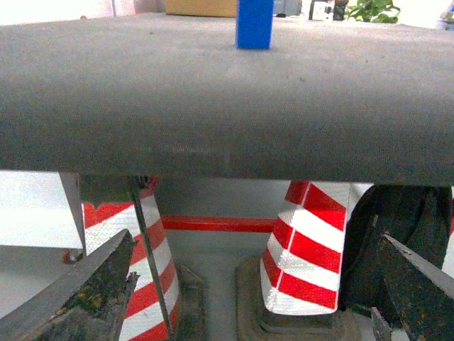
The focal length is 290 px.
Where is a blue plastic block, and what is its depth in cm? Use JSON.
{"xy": [255, 24], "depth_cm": 35.7}
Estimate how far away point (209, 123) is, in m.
0.23
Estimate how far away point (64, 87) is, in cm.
23.9
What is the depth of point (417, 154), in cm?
24.0
